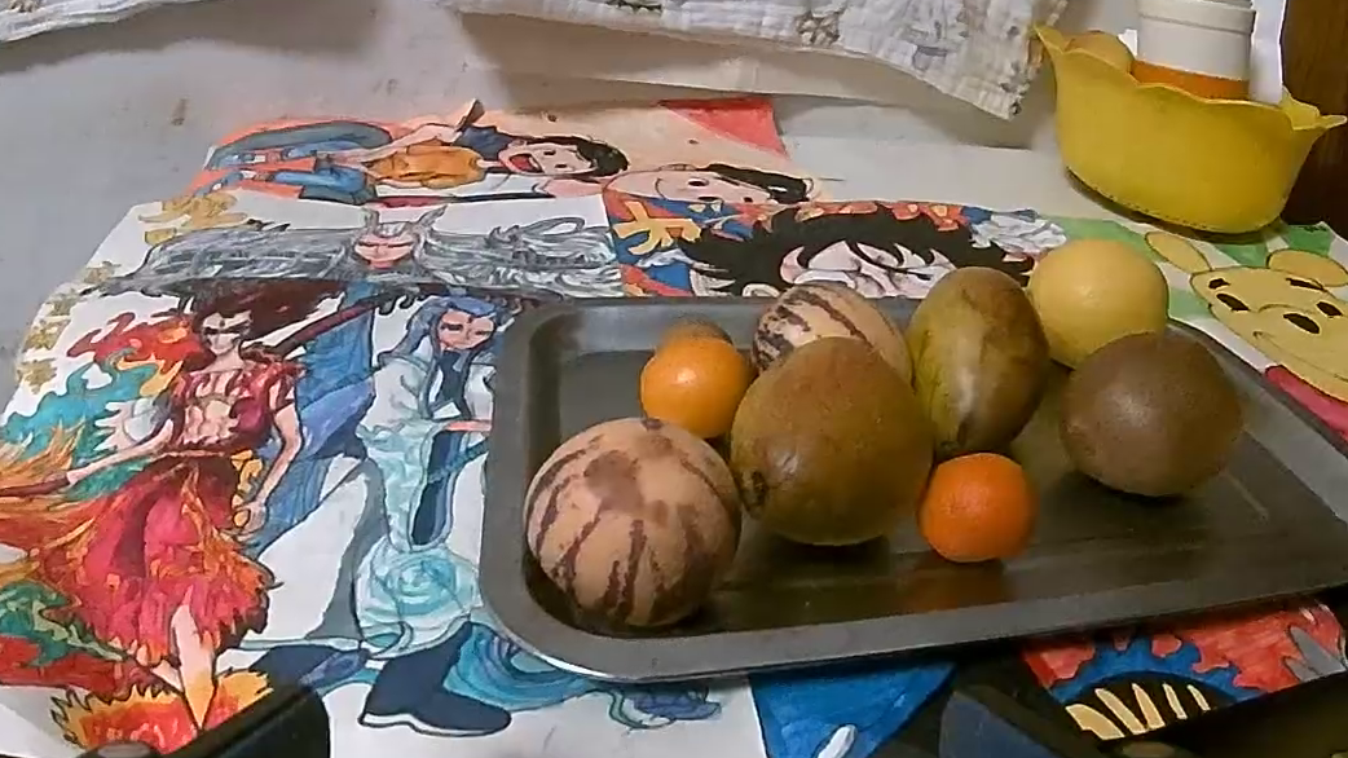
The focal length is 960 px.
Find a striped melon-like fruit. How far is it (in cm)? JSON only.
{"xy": [637, 506], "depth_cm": 21.2}
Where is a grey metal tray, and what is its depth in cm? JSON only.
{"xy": [1298, 519], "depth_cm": 27.3}
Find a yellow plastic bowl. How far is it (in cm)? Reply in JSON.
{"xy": [1176, 157], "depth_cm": 48.9}
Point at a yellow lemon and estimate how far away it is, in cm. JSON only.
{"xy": [1096, 290], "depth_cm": 33.7}
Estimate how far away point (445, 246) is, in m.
0.44
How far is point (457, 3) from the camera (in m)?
0.50
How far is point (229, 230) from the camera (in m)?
0.42
